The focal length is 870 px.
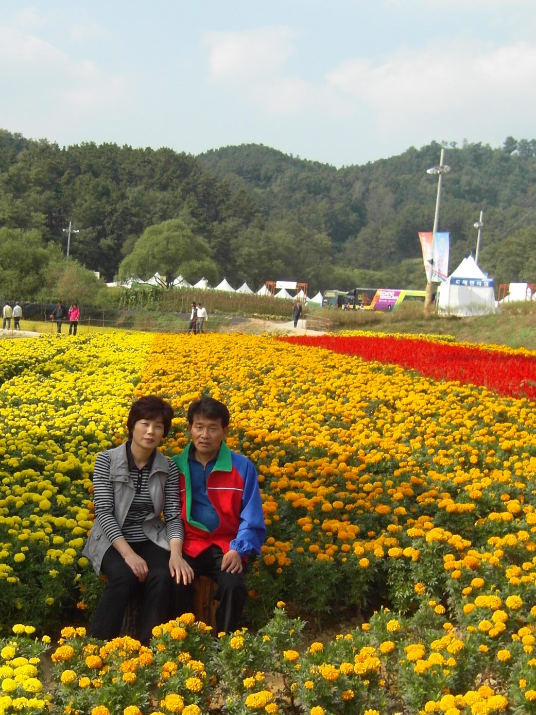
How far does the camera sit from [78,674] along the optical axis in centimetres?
315

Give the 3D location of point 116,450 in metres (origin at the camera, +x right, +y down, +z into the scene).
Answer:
(-0.78, 0.48, 4.38)

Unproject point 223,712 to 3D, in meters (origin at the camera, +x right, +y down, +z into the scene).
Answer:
(-0.17, 1.40, 3.30)

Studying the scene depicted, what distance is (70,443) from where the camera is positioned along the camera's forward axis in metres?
6.58

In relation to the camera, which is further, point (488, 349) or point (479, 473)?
point (488, 349)

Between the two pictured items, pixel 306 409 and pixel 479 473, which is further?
pixel 306 409

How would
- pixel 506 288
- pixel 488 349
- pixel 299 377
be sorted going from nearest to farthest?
pixel 299 377 → pixel 488 349 → pixel 506 288

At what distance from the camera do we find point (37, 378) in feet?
35.8

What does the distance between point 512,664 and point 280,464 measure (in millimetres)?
2979

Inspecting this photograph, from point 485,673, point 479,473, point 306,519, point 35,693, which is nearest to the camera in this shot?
point 35,693

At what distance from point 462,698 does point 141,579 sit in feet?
5.30

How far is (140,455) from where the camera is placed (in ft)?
14.2

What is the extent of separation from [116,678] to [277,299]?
47223 mm

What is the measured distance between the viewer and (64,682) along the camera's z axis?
3.00 meters

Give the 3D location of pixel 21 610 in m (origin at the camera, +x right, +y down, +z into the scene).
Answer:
(-1.21, 1.24, 4.06)

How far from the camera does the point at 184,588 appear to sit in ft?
13.2

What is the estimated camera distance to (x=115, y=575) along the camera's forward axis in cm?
400

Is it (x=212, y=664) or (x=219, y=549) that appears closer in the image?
(x=212, y=664)

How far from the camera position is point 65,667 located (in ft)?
10.6

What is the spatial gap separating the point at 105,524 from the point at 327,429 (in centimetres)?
332

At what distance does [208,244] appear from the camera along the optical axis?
259ft

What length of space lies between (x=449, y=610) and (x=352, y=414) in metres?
3.62

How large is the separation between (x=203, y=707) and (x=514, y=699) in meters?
1.13
